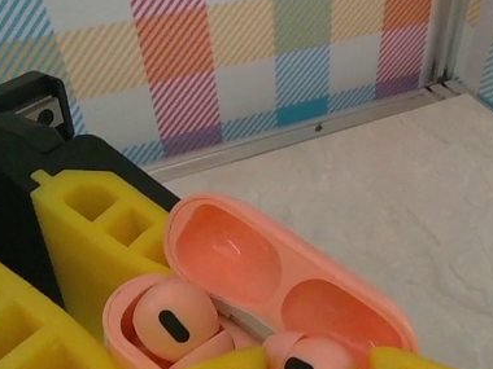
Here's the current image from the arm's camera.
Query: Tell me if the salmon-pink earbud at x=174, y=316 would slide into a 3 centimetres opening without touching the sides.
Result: Yes
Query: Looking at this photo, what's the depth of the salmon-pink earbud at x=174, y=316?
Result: I'd say 96 millimetres.
